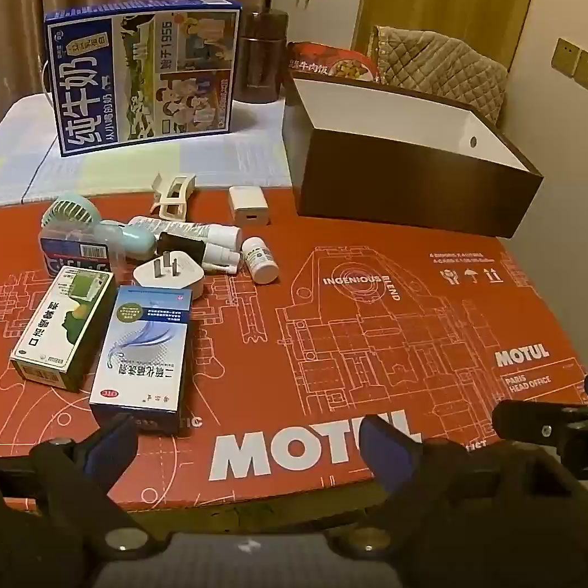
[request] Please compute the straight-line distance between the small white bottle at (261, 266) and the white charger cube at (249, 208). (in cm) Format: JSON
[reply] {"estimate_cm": 10.2}
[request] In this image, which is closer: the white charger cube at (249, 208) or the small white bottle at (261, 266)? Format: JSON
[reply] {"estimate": "small white bottle"}
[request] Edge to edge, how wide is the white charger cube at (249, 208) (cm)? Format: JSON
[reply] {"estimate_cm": 4.4}
